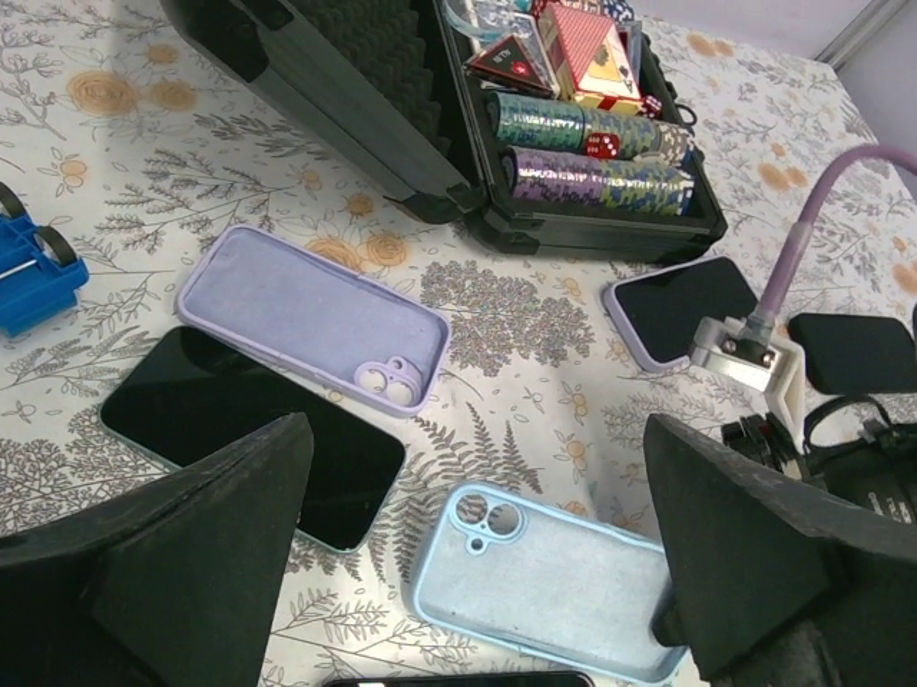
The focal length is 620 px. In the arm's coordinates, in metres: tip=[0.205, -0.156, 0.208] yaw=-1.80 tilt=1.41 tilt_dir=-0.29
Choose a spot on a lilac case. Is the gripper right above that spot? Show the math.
Lilac case: pixel (270, 296)
Spot straight below the gripper: (331, 572)
Offset right in the image: about -0.057 m
Offset up in the image: about 0.150 m
Image right, in the arm's axes = (cos(yaw), sin(yaw)) = (cos(-1.80), sin(-1.80)) = (-0.227, -0.974)
Image up, in the arm's axes = (-sin(yaw), cos(yaw)) = (0.974, -0.227)
Move = offset right * image right + offset up * image up = -0.057 * (-0.227, -0.974) + 0.150 * (0.974, -0.227) = (0.159, 0.021) m
New position = tip + move = (0.205, -0.156) + (0.159, 0.021) = (0.364, -0.135) m
Length of the move = sqrt(0.159^2 + 0.021^2) = 0.160 m
Lined up (within 0.02 m)? 0.160 >= 0.02, so no
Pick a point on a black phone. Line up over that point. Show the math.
Black phone: pixel (682, 294)
Spot straight below the gripper: (331, 572)
Offset right in the image: about 0.246 m
Offset up in the image: about 0.228 m
Image right, in the arm's axes = (cos(yaw), sin(yaw)) = (cos(-1.80), sin(-1.80)) = (-0.227, -0.974)
Image up, in the arm's axes = (-sin(yaw), cos(yaw)) = (0.974, -0.227)
Move = offset right * image right + offset up * image up = 0.246 * (-0.227, -0.974) + 0.228 * (0.974, -0.227) = (0.166, -0.291) m
New position = tip + move = (0.205, -0.156) + (0.166, -0.291) = (0.371, -0.447) m
Length of the move = sqrt(0.166^2 + (-0.291)^2) = 0.335 m
Already lined up (within 0.02 m)? 0.335 >= 0.02, so no
